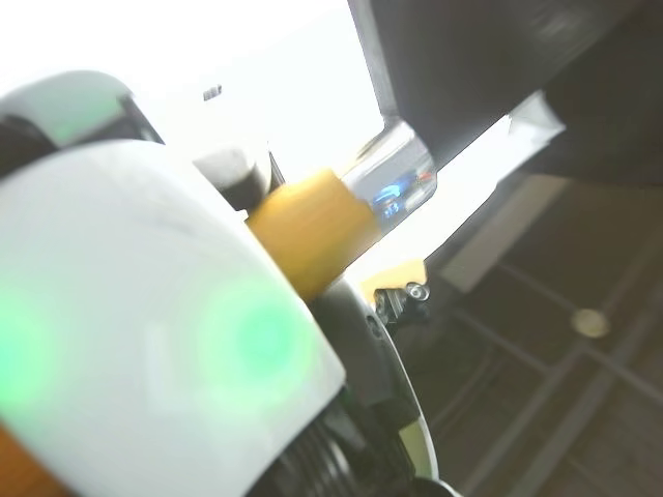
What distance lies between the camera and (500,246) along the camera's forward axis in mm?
2076

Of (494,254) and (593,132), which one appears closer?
(593,132)

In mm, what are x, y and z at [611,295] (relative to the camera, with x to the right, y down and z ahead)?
(1589, 100, 1991)

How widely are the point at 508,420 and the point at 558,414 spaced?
278mm

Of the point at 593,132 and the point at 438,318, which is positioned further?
the point at 438,318

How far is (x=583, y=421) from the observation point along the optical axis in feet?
6.112

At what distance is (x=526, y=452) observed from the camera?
188.9cm

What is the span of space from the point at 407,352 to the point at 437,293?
1.349 ft

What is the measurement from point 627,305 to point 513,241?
75.9 centimetres

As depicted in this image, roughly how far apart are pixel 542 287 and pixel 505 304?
24.5cm

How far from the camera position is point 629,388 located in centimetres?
186.8

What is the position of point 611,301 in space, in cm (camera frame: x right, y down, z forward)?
(158.3, 13.7, 198.5)

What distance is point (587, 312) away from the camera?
198.3 cm

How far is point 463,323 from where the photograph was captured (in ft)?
6.911

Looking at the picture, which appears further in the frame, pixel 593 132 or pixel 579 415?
pixel 579 415

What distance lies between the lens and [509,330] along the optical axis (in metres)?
2.055

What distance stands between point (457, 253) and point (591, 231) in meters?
0.839

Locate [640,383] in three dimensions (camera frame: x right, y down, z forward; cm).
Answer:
(166.0, 58.9, 186.8)

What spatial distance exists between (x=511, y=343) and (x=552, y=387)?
33.1 cm

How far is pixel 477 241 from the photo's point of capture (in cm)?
208.5

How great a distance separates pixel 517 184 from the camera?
2074 mm
